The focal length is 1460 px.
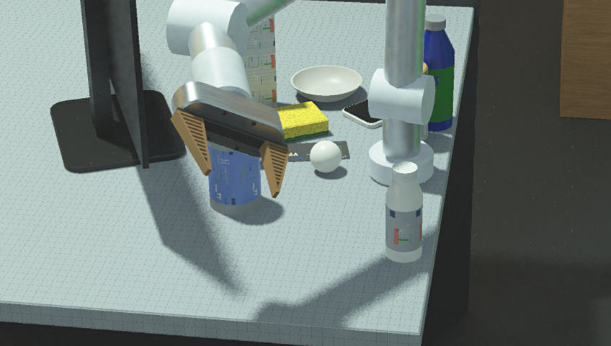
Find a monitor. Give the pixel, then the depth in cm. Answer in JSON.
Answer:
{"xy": [94, 119], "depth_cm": 205.6}

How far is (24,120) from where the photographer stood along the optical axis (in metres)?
2.132

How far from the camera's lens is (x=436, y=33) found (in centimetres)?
201.9

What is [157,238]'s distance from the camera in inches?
72.06

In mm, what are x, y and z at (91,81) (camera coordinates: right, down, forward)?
(-298, -128, 2025)

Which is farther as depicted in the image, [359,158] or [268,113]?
[359,158]

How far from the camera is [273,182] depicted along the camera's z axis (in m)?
1.438

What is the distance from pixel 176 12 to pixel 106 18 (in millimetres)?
398

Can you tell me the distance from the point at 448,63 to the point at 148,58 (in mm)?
536

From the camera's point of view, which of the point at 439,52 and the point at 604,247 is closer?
the point at 439,52

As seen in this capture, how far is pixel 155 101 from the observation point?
215.6cm

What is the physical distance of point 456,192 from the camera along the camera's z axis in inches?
104.62

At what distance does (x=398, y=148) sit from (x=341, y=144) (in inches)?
5.58

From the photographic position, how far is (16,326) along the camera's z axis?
276.4 cm

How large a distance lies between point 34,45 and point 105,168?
18.42 inches

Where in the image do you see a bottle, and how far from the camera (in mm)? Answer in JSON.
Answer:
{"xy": [403, 214], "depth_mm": 1736}

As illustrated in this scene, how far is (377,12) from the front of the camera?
2.470 m

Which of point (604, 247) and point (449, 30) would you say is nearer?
point (449, 30)

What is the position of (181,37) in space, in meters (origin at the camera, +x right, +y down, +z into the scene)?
(-0.134, -0.147, 1.581)
